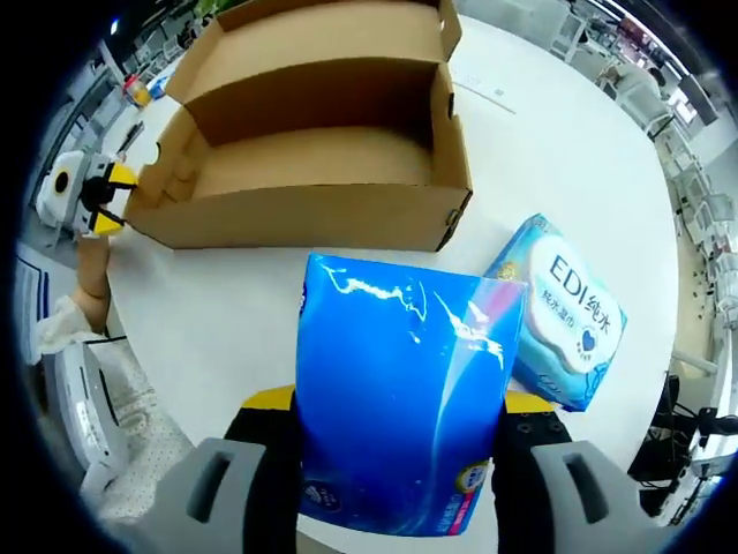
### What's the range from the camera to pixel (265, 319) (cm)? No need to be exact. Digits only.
18

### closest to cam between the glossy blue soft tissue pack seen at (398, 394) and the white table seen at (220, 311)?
glossy blue soft tissue pack

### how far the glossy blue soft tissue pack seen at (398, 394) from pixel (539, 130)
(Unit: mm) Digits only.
375

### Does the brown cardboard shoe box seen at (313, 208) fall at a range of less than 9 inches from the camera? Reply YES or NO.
YES

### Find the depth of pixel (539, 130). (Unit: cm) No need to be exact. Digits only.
25

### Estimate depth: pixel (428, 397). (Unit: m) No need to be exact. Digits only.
0.07

